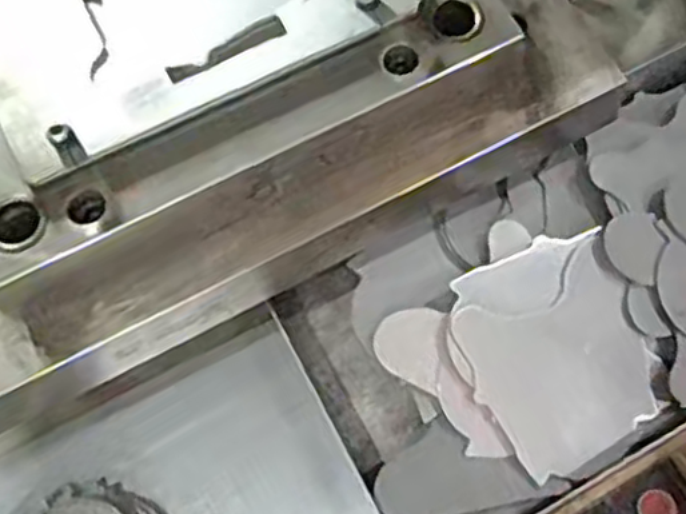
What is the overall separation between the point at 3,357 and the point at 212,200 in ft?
0.474

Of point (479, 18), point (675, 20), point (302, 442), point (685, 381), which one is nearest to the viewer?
point (479, 18)

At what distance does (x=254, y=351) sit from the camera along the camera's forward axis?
640mm

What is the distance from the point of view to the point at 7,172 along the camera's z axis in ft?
1.583

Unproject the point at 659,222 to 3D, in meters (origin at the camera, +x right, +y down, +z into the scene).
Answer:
(0.217, -0.024, 0.554)

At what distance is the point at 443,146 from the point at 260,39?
0.120m

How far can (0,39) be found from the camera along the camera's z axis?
20.27 inches

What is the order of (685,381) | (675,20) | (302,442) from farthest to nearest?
(675,20), (302,442), (685,381)

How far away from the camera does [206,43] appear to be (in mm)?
499

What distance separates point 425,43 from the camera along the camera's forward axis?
0.483 meters

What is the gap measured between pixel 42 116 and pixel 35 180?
37 mm

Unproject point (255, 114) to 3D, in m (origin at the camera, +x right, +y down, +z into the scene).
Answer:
(-0.046, -0.079, 0.486)

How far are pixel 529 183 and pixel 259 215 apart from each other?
0.205 m

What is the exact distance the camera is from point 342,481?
595mm

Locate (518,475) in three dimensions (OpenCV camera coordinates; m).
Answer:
(0.114, 0.143, 0.536)

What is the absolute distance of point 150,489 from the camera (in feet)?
2.029

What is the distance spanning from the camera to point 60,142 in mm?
479

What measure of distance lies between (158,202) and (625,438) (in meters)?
0.329

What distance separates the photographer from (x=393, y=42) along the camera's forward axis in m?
0.481

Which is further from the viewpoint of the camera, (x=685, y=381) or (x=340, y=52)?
(x=685, y=381)

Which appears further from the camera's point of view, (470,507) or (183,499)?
(183,499)

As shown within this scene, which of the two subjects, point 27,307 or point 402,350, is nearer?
point 27,307

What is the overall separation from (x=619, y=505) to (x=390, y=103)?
362 mm
